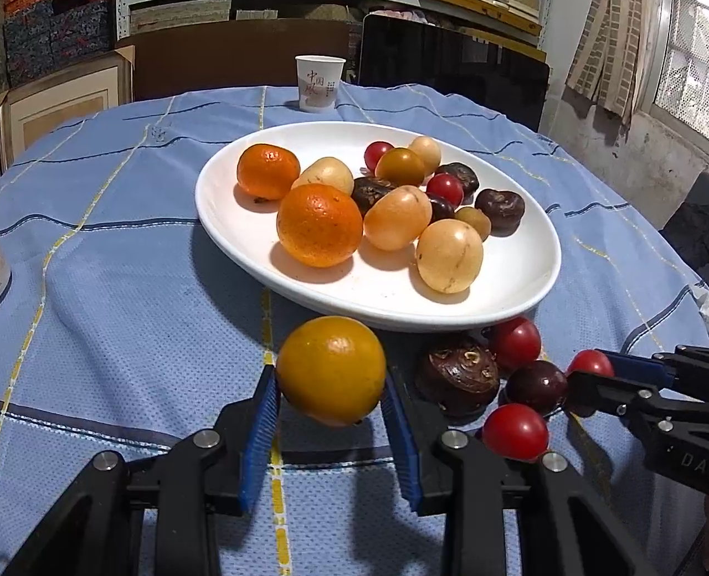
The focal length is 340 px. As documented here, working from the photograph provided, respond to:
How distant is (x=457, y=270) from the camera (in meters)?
0.175

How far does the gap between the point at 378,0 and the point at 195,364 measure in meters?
1.521

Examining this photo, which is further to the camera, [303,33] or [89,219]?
[303,33]

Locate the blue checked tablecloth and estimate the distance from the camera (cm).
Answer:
(113,287), 16.4 cm

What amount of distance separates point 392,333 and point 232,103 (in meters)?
0.457

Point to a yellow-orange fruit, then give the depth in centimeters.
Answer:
(332,370), 9.7 centimeters

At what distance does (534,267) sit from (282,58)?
124.8 centimetres

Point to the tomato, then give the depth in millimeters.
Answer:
(590, 363), 150 millimeters

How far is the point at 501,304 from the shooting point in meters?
0.179

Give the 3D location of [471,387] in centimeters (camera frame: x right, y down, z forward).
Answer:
(5.0, 4.2, 13.5)

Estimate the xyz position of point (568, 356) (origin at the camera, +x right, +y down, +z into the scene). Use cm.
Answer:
(13.6, 4.2, 18.2)

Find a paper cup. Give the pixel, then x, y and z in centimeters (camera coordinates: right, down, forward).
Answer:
[319,83], at (-4.4, -28.7, 41.5)

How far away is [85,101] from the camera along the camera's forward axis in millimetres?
801

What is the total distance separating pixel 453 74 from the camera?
1.184 m

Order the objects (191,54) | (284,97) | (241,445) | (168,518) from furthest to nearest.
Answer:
(191,54) > (284,97) > (241,445) > (168,518)

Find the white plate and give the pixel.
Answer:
[235, 237]

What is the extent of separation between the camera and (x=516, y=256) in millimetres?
225

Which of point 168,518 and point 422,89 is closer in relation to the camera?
point 168,518

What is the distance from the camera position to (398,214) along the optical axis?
7.22 inches

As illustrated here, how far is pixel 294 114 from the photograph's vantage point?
1.426 ft

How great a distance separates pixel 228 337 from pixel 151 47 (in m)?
1.305

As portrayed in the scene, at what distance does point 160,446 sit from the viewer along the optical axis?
10.7cm
